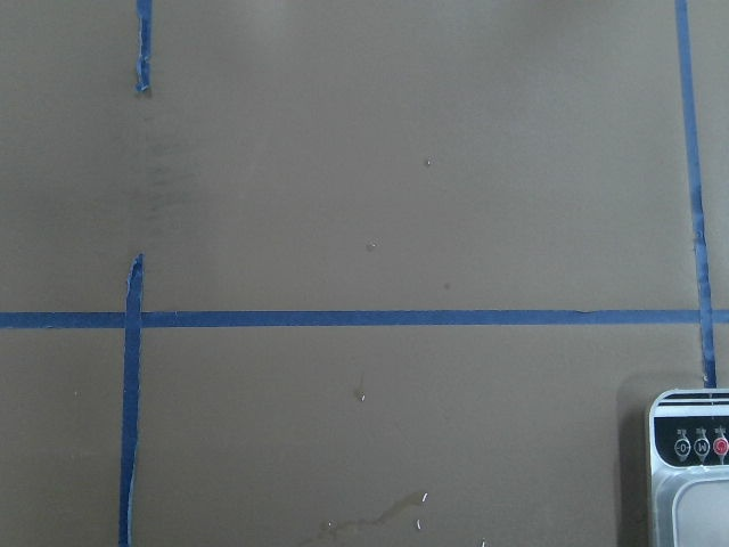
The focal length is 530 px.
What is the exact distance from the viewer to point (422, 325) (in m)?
0.360

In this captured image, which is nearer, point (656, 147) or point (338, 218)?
point (338, 218)

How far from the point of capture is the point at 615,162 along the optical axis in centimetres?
39.1

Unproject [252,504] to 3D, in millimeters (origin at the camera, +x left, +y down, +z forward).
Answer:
(71, 144, 335)

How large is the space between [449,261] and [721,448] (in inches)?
8.86

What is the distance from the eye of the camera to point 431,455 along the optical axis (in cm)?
35.3

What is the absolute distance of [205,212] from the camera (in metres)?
0.347

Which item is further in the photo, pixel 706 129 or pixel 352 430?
pixel 706 129

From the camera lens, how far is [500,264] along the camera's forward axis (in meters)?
0.372

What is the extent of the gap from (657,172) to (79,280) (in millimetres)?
411

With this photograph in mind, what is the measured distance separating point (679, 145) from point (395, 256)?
0.236m

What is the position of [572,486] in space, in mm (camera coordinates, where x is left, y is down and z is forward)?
(-143, 144, 364)

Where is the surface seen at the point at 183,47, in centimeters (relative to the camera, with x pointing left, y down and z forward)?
(12.1, -15.4, 35.5)

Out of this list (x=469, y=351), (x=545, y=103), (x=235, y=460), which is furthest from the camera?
(x=545, y=103)

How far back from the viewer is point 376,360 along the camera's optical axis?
13.93 inches

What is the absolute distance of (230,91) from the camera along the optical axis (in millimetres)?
356

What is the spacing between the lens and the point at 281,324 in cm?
34.8

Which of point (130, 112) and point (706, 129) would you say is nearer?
point (130, 112)

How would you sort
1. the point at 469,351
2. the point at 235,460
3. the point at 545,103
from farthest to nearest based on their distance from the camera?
the point at 545,103 → the point at 469,351 → the point at 235,460

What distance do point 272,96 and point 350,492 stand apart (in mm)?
269

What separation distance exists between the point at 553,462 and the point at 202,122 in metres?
0.331

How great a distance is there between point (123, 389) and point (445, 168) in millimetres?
257

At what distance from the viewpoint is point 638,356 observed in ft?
1.246
